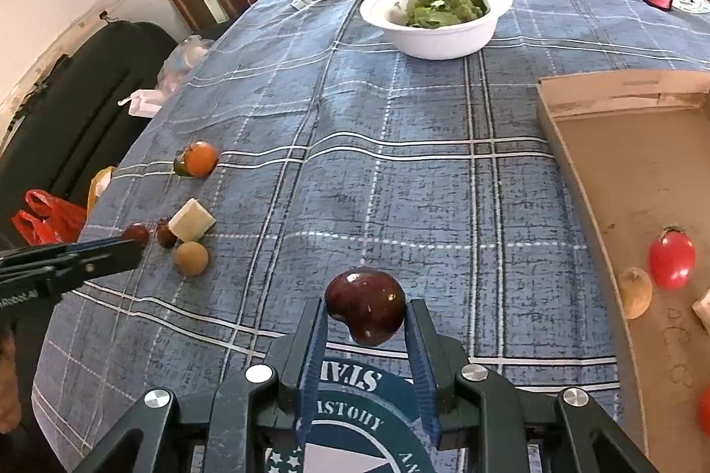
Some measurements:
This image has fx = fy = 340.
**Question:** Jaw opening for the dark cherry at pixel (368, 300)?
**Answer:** Probably around 29 mm.

